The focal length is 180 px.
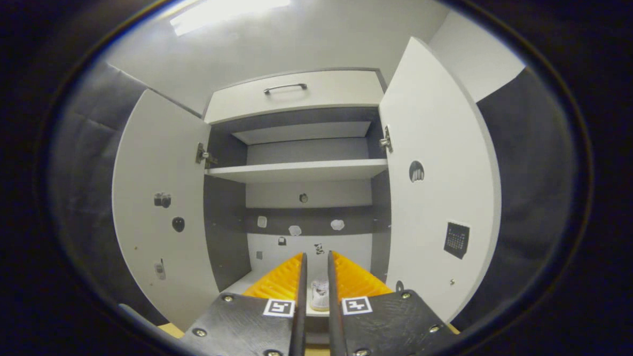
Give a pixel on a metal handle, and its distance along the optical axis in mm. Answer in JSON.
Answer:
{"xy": [286, 86], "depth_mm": 398}

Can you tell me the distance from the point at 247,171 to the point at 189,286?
0.366 metres

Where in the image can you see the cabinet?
(297, 172)

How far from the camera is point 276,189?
66.3 centimetres

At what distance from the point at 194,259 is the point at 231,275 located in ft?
0.712

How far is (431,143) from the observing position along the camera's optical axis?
183 mm

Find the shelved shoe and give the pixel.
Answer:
[319,295]

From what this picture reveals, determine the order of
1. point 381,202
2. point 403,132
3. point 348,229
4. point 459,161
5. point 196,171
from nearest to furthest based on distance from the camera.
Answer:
point 459,161, point 403,132, point 196,171, point 381,202, point 348,229

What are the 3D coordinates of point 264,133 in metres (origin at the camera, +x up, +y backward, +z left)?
(0.173, -0.546, 0.175)

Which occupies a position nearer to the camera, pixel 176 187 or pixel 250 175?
pixel 176 187

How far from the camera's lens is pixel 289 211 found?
639mm

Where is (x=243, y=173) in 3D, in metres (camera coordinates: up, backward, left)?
(0.014, -0.439, 0.199)

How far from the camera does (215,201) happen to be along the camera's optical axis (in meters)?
0.445

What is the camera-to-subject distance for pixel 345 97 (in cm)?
38.7

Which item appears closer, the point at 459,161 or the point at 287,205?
the point at 459,161

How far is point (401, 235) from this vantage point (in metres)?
0.281

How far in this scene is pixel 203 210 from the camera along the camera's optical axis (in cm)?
38.0

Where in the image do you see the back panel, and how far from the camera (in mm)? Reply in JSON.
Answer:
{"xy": [307, 229], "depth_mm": 618}

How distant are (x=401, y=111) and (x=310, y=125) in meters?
0.301

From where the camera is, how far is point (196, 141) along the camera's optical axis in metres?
0.352

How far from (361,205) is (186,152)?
0.593 meters
